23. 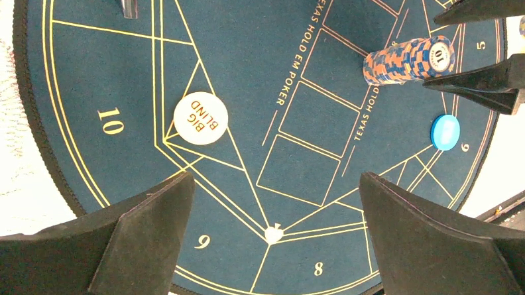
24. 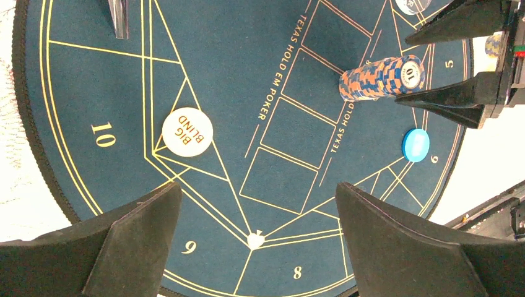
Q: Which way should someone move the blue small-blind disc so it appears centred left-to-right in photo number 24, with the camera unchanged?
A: left
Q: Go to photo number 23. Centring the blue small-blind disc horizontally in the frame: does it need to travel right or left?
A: left
